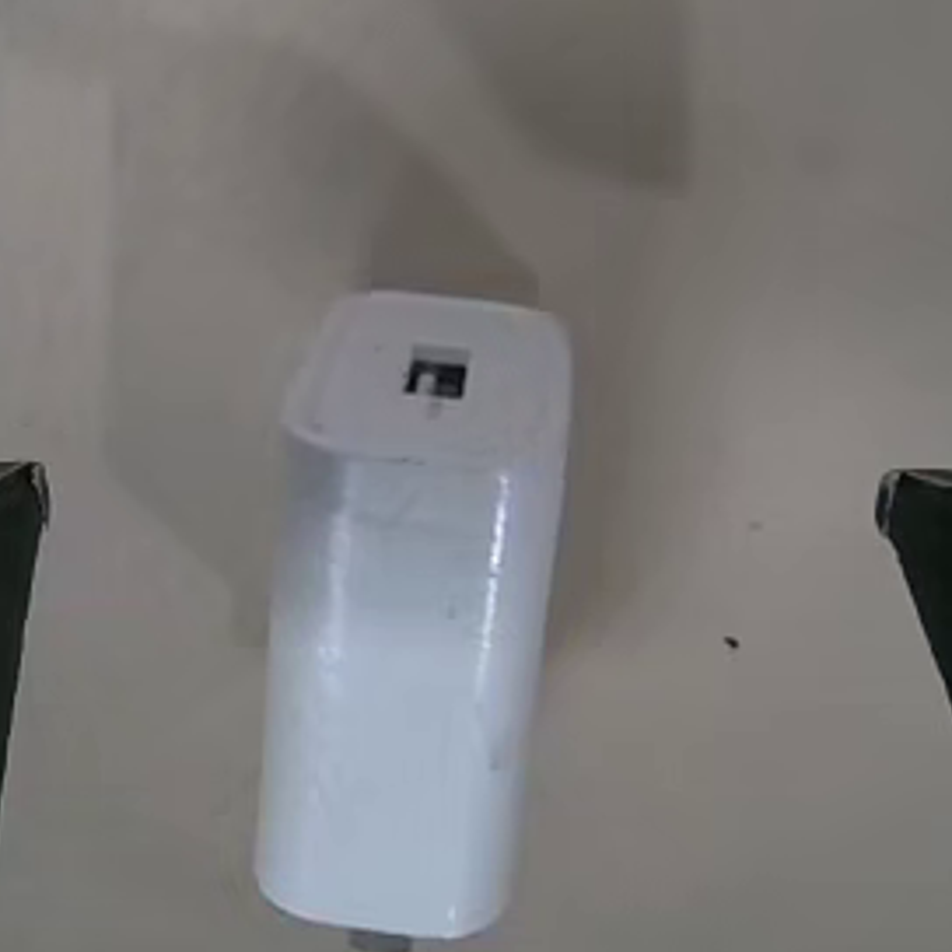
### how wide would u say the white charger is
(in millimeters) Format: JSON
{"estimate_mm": 24}

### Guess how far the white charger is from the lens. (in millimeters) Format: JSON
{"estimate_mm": 116}

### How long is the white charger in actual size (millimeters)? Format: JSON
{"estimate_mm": 58}

